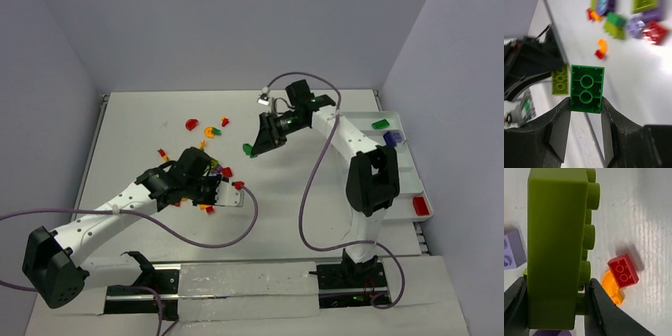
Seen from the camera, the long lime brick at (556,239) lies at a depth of 11.0 cm.
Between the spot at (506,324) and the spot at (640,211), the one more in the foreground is the spot at (506,324).
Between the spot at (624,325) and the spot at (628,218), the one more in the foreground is the spot at (624,325).
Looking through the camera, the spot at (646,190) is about 25.2 cm away.
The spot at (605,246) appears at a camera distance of 27.7 cm.
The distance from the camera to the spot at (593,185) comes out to 10.9 cm.
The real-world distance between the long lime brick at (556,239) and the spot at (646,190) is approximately 15.8 cm.
